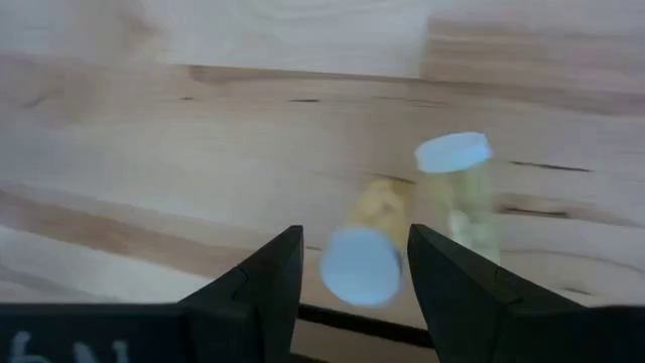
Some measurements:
In gripper-forward terms, how far away is the pale yellow-green medicine bottle at [454, 156] from the tips? Report lengths in cm.
=> about 3.9 cm
How far left/right must the TCP travel to sit in line with the pale yellow-green medicine bottle at [454, 156]? Report lengths in cm.
=> 4.4 cm right
For a straight-on approach to the yellowish bottle at [359, 266], what lateral and vertical repositioning does the gripper need first? Report lengths in cm.
=> 0.1 cm right / 0.7 cm down
